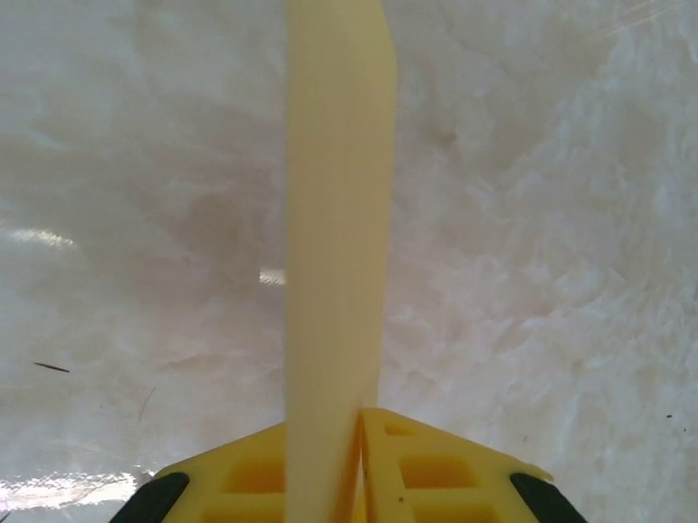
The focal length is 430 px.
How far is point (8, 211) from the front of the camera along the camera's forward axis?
131mm

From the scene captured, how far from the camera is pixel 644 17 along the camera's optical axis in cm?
28.0

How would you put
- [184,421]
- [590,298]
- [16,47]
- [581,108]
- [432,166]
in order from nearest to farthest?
[16,47]
[184,421]
[432,166]
[581,108]
[590,298]

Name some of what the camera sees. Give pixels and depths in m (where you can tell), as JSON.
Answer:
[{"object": "paper plane", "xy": [332, 218]}, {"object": "pale marbled table", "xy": [566, 218], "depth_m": 0.260}]

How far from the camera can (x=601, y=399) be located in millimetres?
297

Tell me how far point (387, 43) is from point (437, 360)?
0.503 ft

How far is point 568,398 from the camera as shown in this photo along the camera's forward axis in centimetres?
27.8

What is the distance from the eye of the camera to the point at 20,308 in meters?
0.135

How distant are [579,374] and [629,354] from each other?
2.35 inches

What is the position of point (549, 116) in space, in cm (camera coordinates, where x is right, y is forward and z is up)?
(11.5, 24.4, 8.6)

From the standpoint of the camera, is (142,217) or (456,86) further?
(456,86)

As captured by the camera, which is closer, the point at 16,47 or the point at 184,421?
the point at 16,47

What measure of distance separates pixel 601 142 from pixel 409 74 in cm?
15.2

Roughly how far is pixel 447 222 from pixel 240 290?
0.354 feet

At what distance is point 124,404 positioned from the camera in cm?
15.2

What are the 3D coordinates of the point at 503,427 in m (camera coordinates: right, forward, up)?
(0.090, 0.249, -0.095)

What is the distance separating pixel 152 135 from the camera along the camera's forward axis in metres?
0.148

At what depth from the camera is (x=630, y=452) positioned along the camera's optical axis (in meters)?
0.323
